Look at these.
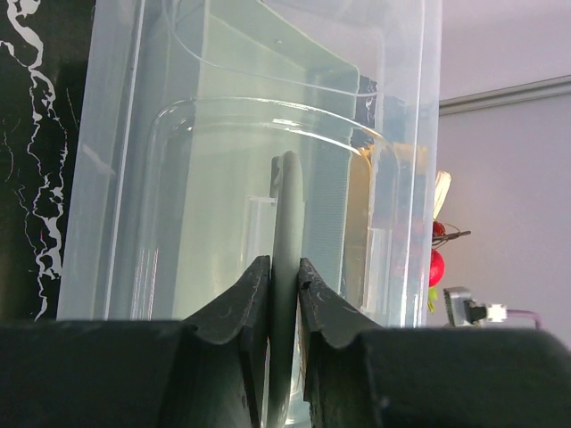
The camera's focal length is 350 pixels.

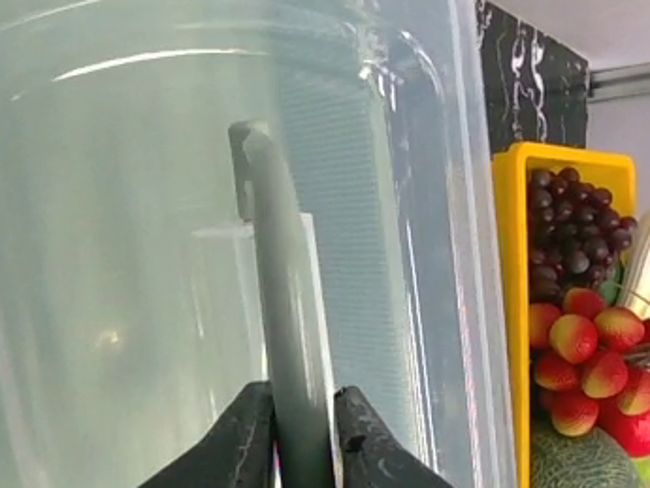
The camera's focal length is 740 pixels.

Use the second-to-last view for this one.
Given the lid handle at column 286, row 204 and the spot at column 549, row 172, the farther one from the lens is the spot at column 549, row 172.
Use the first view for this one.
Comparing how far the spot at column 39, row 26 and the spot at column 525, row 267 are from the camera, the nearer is the spot at column 39, row 26.
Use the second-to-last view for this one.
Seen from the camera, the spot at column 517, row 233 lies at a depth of 72.5 cm.
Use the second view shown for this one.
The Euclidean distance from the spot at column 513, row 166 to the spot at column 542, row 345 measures 15.1 cm.
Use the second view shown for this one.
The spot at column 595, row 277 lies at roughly 66.6 cm from the camera.
